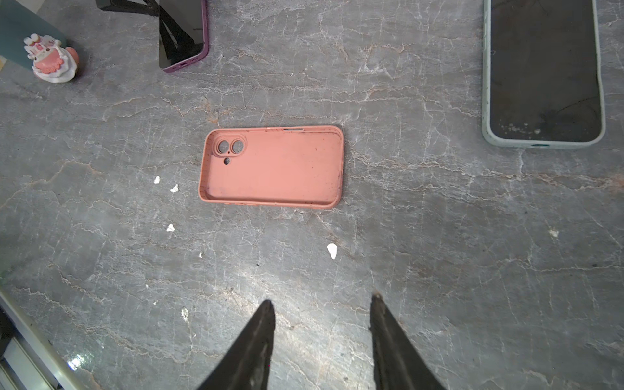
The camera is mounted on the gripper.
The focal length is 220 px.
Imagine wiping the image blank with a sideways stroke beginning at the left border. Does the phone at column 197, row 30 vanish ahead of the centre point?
yes
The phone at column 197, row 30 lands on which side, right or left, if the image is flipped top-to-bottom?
left
